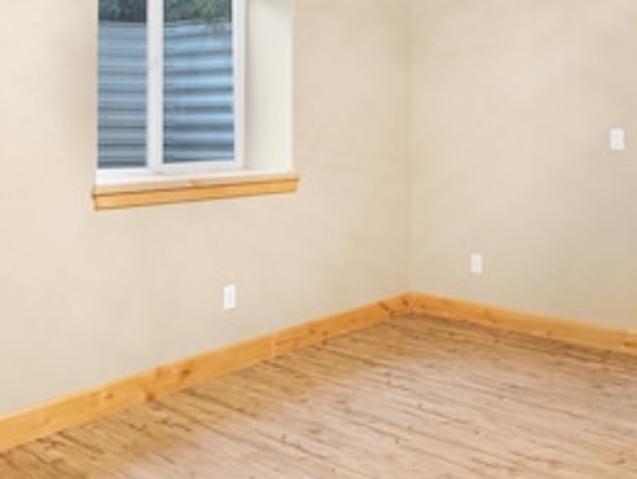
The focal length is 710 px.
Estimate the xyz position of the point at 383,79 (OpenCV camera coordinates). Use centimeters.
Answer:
(42, -102, 440)

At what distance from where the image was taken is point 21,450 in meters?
2.86

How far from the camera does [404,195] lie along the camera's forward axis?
463cm

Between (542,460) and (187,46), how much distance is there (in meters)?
2.58

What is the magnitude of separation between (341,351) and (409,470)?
1424 millimetres

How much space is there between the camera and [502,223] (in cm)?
425

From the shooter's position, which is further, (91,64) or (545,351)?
(545,351)

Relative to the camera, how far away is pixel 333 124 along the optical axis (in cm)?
410

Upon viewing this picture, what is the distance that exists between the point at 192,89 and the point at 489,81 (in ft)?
5.82

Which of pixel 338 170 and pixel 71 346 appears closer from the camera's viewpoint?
pixel 71 346

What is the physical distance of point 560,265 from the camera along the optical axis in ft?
13.2

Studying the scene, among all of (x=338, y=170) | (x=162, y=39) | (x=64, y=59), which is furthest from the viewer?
(x=338, y=170)

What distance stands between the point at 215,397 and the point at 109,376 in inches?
18.4

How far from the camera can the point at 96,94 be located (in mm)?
3061

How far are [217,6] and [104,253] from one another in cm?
155

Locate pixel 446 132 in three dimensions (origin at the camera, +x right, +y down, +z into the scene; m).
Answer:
(0.83, -0.69, 4.45)

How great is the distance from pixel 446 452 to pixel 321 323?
1.53 meters

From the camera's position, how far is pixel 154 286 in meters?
3.32

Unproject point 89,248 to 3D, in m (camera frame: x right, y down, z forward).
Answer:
(-0.94, 0.02, 3.07)

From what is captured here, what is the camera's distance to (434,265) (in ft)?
15.1

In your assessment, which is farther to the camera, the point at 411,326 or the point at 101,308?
the point at 411,326

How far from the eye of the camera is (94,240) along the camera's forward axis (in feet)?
10.1

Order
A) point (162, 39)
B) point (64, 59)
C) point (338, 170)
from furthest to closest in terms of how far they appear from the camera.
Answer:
point (338, 170) > point (162, 39) > point (64, 59)
